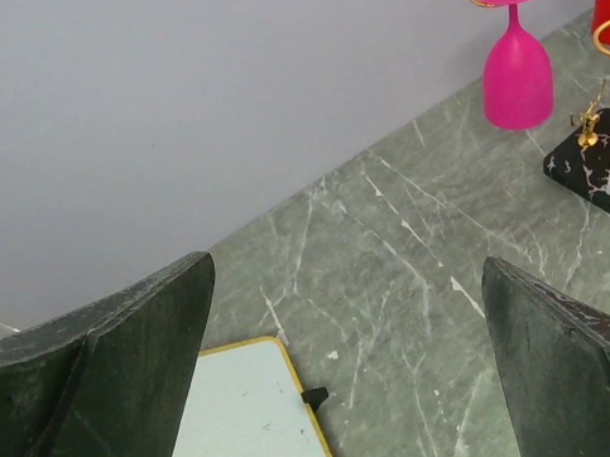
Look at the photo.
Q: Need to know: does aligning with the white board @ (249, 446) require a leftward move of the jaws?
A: yes
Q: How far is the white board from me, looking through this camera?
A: 51 centimeters
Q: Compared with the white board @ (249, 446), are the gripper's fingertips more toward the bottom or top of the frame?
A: top
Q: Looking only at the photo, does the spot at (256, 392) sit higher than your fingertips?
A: no
